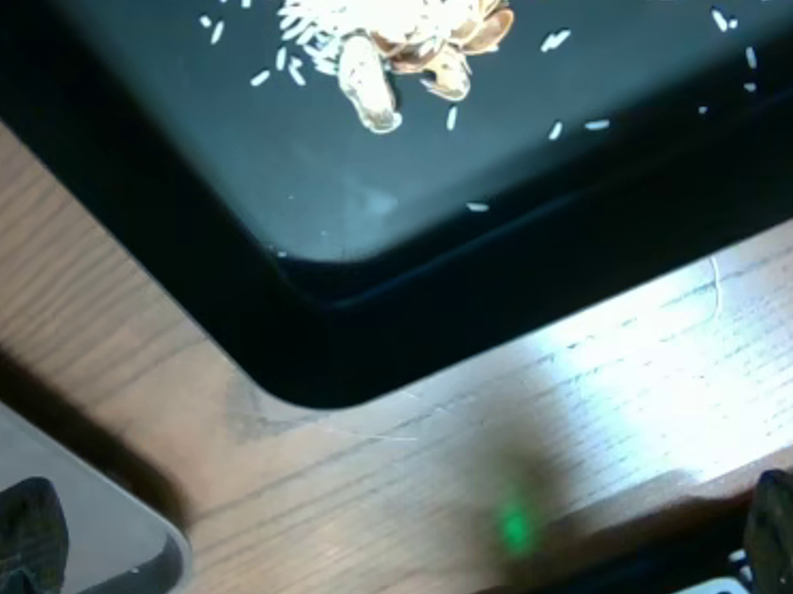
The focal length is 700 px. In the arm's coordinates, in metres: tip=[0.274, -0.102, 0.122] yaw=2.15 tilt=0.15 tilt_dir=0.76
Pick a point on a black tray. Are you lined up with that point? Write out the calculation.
Black tray: at (296, 221)
Spot straight below the gripper: (381, 155)
Offset right in the image ≈ -0.028 m
Offset up in the image ≈ -0.022 m
Image right, in the arm's axes = (cos(yaw), sin(yaw)) = (cos(2.15), sin(2.15)) = (-0.547, 0.837)
Image up, in the arm's axes = (-sin(yaw), cos(yaw)) = (-0.837, -0.547)
Move = offset right × image right + offset up × image up = -0.028 × (-0.547, 0.837) + (-0.022) × (-0.837, -0.547) = (0.034, -0.011) m
Goal = tip + move = (0.274, -0.102) + (0.034, -0.011) = (0.308, -0.113) m
Distance to move = √(0.034² + (-0.011)²) = 0.036 m
Lined up (within 0.02 m)? 0.036 ≥ 0.02, so no
